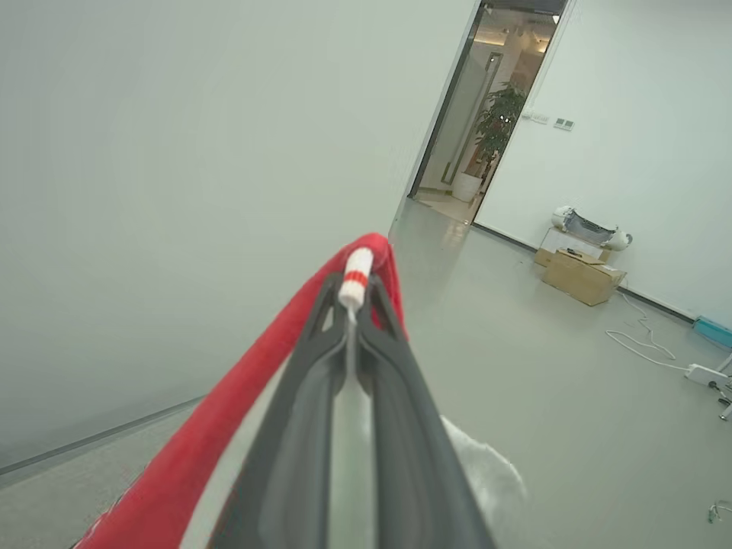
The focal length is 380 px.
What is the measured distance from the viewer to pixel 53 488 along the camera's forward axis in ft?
1.035

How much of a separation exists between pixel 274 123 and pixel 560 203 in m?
3.599

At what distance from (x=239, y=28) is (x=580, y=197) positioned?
370.8cm

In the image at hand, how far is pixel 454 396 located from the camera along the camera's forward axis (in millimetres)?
1350

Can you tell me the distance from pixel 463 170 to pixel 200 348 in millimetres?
4204

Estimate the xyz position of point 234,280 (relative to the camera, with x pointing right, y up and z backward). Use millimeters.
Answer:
(-273, -13, -761)

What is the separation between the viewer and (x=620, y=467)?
128.8 centimetres

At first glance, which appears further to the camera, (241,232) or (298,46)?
(241,232)

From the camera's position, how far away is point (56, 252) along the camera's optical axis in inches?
18.85

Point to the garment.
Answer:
(195,458)

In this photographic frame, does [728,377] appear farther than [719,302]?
No

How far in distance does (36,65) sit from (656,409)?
2.325 meters

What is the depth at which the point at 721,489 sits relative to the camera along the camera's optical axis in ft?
4.454

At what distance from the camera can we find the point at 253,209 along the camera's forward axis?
708 mm

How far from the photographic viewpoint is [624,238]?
3.335 m

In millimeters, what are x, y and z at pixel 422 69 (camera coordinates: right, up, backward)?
(138, 497, -891)

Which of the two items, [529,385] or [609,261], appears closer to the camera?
[529,385]

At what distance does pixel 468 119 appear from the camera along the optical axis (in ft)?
13.980
